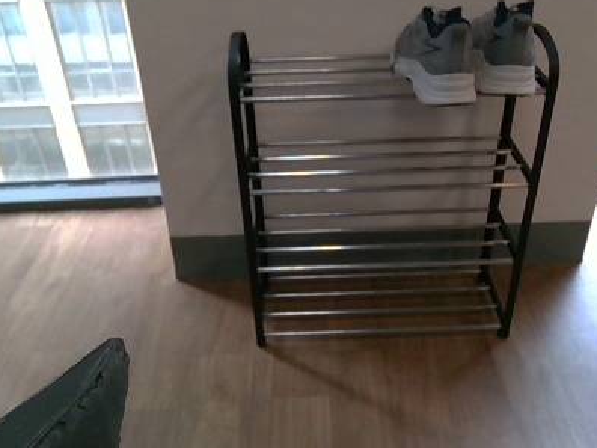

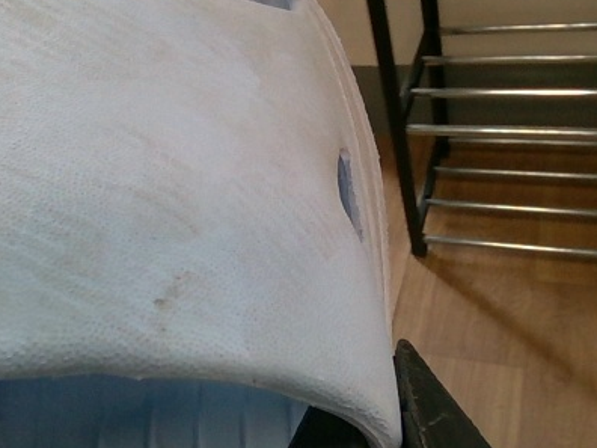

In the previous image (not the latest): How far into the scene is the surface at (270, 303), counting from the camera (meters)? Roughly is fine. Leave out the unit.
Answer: 1.2
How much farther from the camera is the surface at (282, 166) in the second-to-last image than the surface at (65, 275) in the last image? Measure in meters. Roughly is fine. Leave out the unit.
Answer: 1.2
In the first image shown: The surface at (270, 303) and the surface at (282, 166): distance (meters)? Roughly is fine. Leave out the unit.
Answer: 0.3
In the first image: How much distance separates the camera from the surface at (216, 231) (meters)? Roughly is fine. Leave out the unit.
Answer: 1.3
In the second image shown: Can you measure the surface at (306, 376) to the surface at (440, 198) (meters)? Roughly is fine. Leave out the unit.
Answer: 0.7
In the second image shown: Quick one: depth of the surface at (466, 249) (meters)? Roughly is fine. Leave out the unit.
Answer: 0.7
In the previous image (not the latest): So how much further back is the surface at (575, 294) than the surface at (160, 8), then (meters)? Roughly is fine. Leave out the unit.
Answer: 0.2
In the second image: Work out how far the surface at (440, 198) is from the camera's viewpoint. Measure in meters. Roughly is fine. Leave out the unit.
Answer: 0.8
